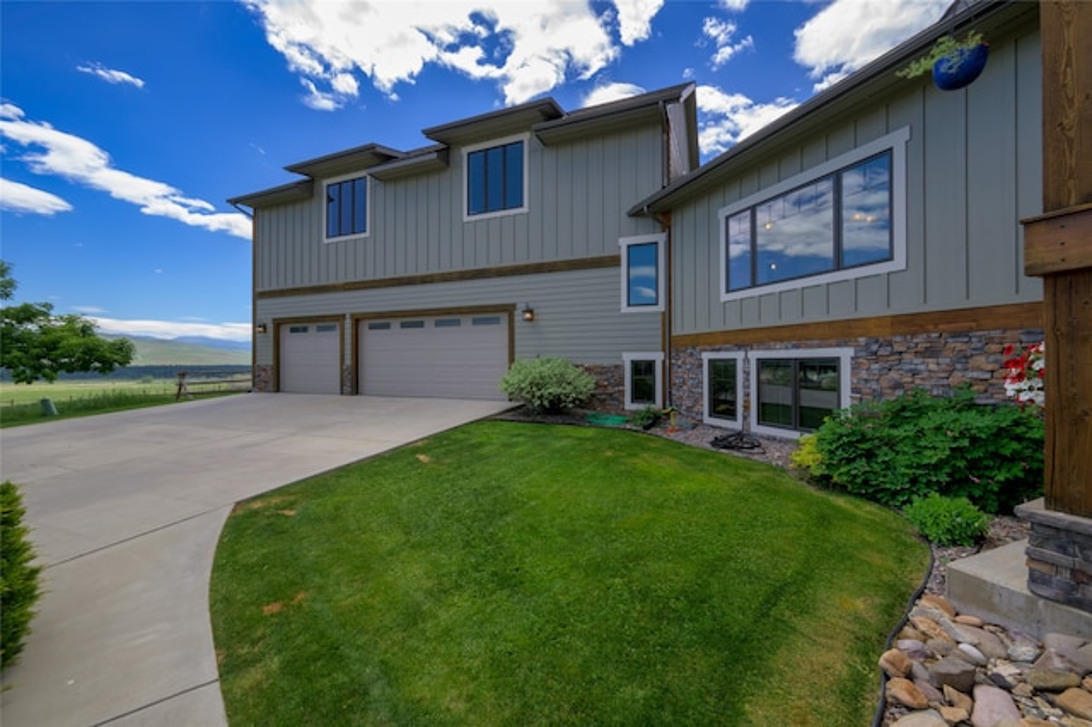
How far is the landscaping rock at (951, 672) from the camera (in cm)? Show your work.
Edge pixels: (927, 668), (975, 678)
Physical size ≈ 21.9 cm
Size in the image = √((975 − 927)² + (678 − 668)²) = 49 px
Focal length ≈ 440 px
Distance from the camera = focal length × physical size / size in the image = 440 × 21.9 / 49 = 196.7 cm
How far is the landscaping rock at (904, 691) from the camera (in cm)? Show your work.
Edge pixels: (885, 686), (929, 705)
Physical size ≈ 20.8 cm
Size in the image = √((929 − 885)² + (705 − 686)²) = 48 px
Distance from the camera = focal length × physical size / size in the image = 440 × 20.8 / 48 = 190.7 cm
